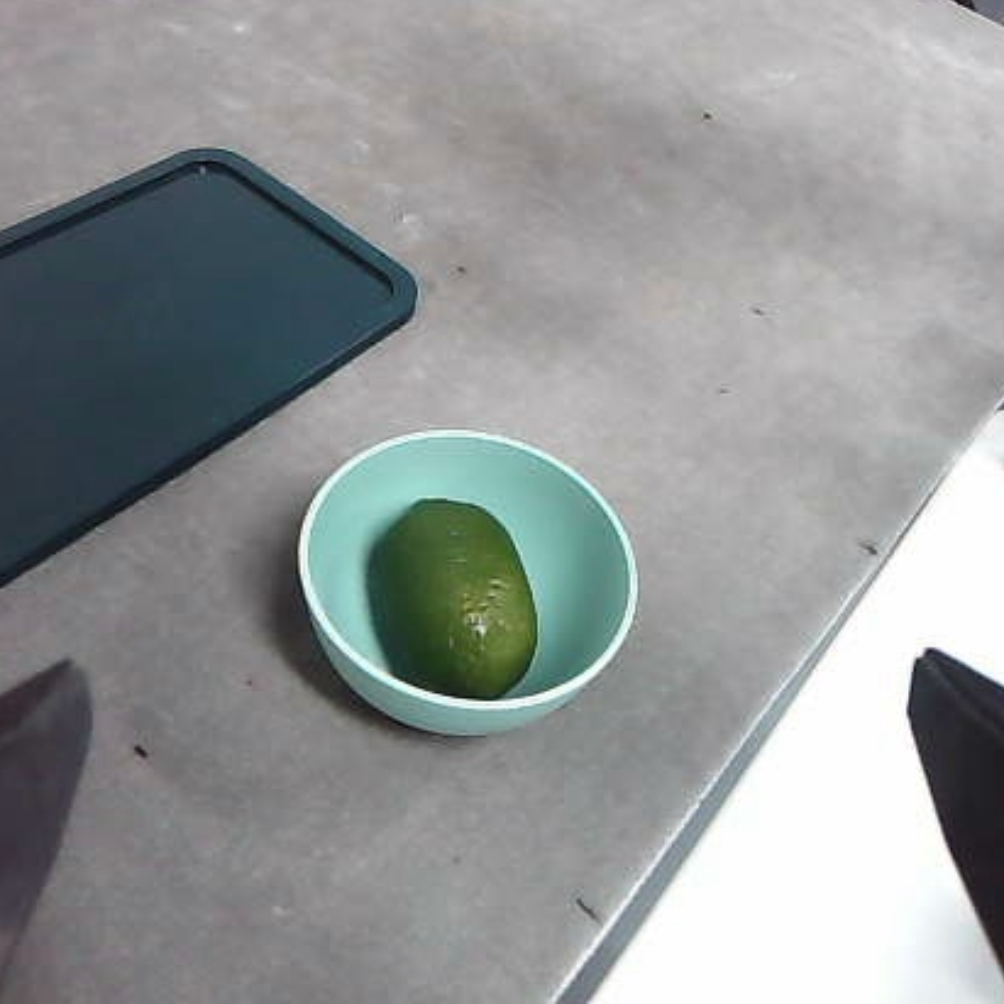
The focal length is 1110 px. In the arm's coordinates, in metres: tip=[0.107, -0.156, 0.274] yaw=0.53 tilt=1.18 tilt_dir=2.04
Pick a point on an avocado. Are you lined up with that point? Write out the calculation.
Avocado: pixel (453, 597)
Where the gripper would land if lowered vertically: below the image
Error right in the image ≈ 0.013 m
Error up in the image ≈ 0.171 m
Image right, in the arm's axes = (cos(yaw), sin(yaw)) = (cos(0.53), sin(0.53)) = (0.863, 0.506)
Image up, in the arm's axes = (-sin(yaw), cos(yaw)) = (-0.506, 0.863)
Move = error right · image right + error up · image up = 0.013 · (0.863, 0.506) + 0.171 · (-0.506, 0.863) = (-0.075, 0.154) m
New position = tip + move = (0.107, -0.156) + (-0.075, 0.154) = (0.032, -0.002) m
Length of the move = √((-0.075)² + 0.154²) = 0.171 m
Lined up (within 0.02 m)? 0.171 ≥ 0.02, so no
